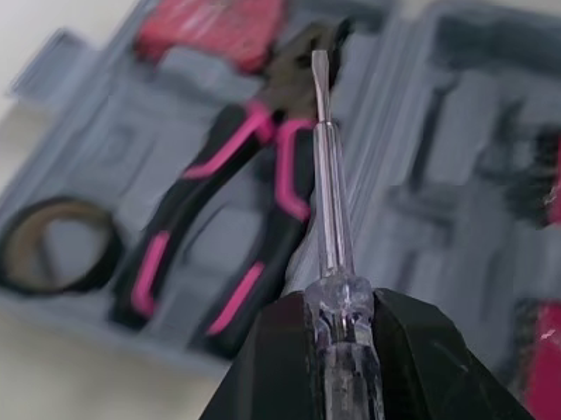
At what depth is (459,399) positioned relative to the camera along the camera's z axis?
0.064 metres

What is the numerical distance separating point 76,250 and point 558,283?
0.161m

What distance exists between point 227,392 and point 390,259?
0.416 feet

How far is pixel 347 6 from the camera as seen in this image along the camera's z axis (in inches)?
10.28

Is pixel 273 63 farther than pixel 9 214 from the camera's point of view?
Yes

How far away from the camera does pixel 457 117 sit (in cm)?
21.9

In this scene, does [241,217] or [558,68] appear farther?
[558,68]

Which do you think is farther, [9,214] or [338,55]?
[338,55]

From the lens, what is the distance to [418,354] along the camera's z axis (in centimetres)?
7.1

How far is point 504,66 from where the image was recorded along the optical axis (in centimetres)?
24.0

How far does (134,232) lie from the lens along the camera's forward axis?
0.642 ft

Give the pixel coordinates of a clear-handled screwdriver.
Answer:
[333,267]

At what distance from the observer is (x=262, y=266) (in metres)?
0.182

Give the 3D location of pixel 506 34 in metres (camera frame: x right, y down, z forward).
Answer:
(0.099, -0.077, 0.246)

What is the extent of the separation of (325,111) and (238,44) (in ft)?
0.443

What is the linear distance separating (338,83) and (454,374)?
177mm

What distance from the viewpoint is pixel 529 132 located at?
0.214 metres

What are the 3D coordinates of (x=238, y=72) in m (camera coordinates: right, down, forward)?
(-0.018, -0.059, 0.244)
